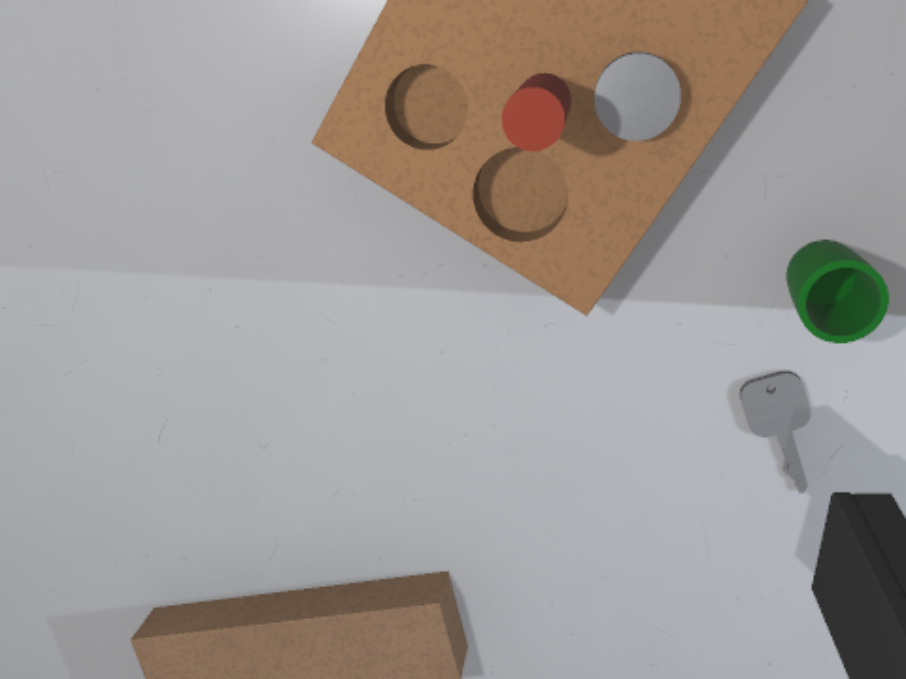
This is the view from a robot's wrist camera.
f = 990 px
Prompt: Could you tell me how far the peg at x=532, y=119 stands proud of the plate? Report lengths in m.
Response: 0.05

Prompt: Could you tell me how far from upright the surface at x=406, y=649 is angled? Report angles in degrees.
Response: 90

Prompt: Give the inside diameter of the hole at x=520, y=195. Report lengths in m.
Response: 0.04

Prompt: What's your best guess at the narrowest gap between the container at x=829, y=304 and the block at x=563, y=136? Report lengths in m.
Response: 0.06

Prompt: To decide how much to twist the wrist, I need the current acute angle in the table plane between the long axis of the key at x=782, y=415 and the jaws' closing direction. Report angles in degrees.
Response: 70

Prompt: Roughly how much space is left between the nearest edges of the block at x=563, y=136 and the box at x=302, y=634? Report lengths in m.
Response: 0.15

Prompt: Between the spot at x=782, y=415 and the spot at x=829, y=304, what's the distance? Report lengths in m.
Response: 0.05

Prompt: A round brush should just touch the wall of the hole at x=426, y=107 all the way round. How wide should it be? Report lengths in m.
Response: 0.03

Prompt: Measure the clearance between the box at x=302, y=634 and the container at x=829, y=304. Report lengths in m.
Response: 0.20

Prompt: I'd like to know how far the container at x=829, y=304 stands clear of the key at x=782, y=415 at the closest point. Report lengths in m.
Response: 0.03

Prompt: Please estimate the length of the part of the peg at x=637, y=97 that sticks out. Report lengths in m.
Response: 0.01

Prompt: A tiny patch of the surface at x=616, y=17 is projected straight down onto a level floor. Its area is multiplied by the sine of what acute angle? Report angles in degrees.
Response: 90

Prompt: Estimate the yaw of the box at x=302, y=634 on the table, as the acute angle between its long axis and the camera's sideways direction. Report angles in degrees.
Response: 13

